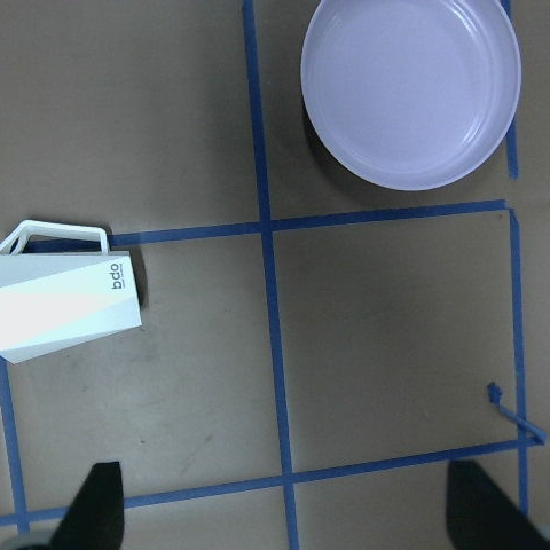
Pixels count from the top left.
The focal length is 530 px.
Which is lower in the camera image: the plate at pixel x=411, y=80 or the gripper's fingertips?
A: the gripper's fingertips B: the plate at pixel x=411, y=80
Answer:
A
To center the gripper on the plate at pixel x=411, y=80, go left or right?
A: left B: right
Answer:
B
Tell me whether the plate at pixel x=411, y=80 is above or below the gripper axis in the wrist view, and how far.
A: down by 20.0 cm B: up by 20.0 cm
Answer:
B
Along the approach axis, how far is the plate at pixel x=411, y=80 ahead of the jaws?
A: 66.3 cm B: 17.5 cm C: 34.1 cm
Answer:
C
